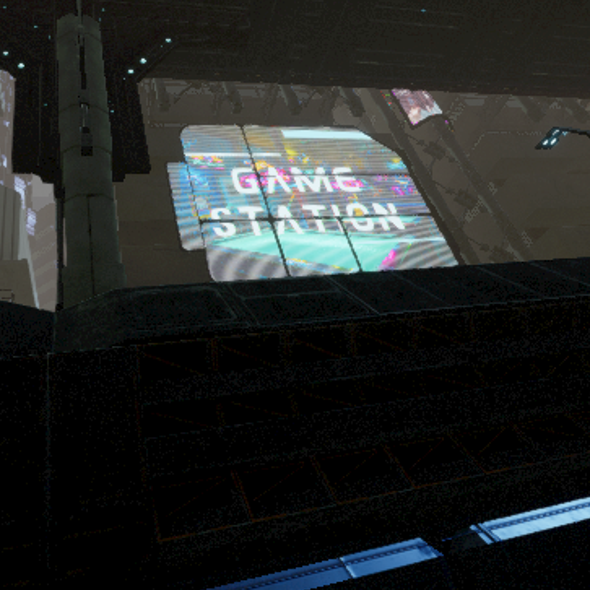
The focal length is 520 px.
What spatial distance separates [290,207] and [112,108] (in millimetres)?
10042

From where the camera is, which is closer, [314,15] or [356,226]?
[314,15]

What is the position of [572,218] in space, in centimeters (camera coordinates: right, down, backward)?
(1208, -354, -2435)

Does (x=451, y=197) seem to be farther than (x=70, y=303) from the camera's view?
Yes

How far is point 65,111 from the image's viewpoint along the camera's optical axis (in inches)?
290

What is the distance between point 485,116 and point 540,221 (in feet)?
22.6

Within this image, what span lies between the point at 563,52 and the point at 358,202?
25.1 ft

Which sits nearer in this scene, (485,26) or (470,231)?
(485,26)

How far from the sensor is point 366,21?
42.4ft

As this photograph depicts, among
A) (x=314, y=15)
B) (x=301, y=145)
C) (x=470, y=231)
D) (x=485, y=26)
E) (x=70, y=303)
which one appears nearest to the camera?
(x=70, y=303)

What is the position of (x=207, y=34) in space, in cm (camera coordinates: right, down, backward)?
(-198, -589, -1101)

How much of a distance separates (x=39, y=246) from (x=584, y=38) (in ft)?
215

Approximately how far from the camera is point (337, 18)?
1258cm

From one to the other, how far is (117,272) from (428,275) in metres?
3.62

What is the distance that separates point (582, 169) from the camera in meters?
27.8

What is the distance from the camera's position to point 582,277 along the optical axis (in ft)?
17.4

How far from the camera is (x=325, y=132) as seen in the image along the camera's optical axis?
21.0 meters

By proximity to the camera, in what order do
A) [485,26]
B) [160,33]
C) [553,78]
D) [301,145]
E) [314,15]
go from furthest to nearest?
1. [301,145]
2. [553,78]
3. [485,26]
4. [314,15]
5. [160,33]

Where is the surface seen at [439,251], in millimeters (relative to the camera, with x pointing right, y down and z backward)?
(5024, -1673, -19150)

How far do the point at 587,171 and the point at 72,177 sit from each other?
28.0 metres

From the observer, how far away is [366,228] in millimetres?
18694

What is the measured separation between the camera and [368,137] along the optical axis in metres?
21.7

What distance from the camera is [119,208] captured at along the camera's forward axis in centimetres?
1622
